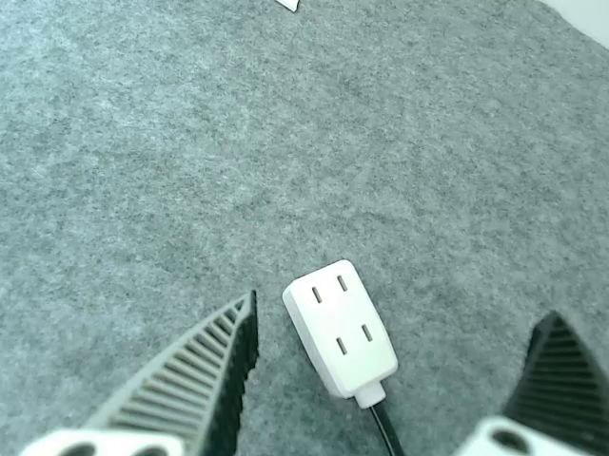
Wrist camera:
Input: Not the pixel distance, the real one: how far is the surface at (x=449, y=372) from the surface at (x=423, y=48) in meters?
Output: 0.150
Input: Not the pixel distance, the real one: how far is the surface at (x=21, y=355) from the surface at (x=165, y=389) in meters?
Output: 0.076
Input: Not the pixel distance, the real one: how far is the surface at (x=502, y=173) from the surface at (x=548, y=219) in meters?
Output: 0.029
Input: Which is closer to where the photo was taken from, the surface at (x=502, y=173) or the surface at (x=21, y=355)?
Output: surface at (x=21, y=355)
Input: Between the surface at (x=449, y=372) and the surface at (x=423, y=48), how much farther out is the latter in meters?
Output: 0.050
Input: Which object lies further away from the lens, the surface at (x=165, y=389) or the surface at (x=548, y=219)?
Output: surface at (x=548, y=219)
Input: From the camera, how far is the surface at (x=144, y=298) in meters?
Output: 0.146
